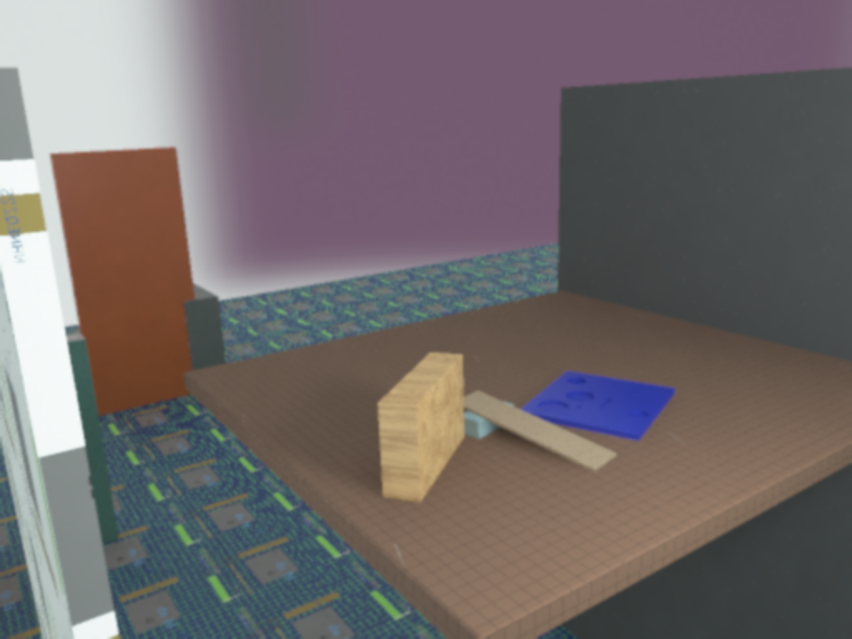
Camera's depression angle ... 16°
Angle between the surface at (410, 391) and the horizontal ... 0°
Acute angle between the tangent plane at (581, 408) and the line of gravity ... 87°
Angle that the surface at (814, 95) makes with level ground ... 90°
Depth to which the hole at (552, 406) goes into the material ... 0.4 centimetres
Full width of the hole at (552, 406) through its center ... 4.0 centimetres
